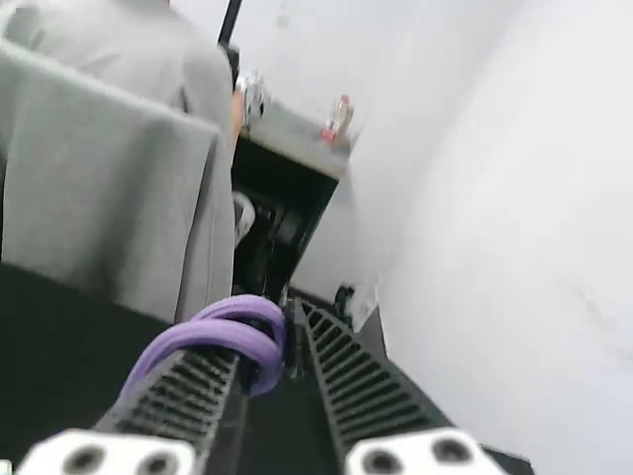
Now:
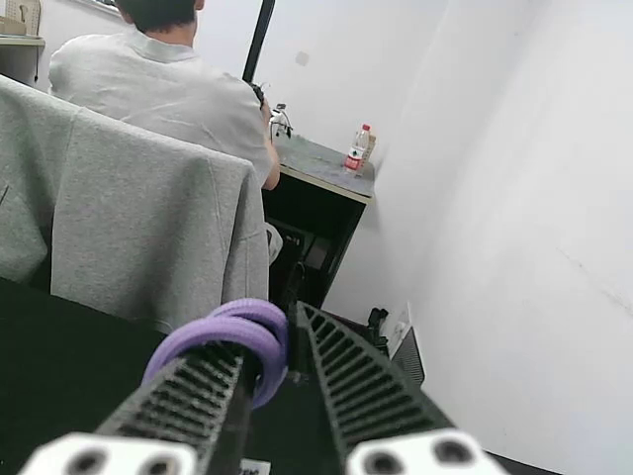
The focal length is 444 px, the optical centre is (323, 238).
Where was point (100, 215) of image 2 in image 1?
[53, 174]
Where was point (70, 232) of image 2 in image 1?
[21, 191]
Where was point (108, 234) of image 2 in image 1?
[62, 195]
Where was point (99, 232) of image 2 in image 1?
[52, 192]
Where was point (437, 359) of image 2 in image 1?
[399, 338]
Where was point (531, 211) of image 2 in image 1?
[501, 197]
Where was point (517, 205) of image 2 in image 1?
[488, 191]
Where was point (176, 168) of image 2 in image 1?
[138, 129]
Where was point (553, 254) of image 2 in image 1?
[519, 242]
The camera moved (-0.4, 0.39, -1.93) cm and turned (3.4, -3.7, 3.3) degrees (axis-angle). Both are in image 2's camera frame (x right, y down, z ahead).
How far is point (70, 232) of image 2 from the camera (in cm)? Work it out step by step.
Same point in image 1: (21, 191)
Lens distortion: small
With the camera's turn undone = (21, 191) rotated by (-3.4, 3.7, -3.3) degrees = (61, 235)
Disparity in x = 61 − 70 = -9 px, too small to triangulate
Estimated depth ≈ 66.4 cm
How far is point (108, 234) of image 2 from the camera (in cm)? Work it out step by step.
Same point in image 1: (62, 195)
Lens distortion: small
With the camera's turn undone = (62, 195) rotated by (-3.4, 3.7, -3.3) degrees = (99, 236)
Disparity in x = 99 − 108 = -9 px, too small to triangulate
Estimated depth ≈ 66.6 cm
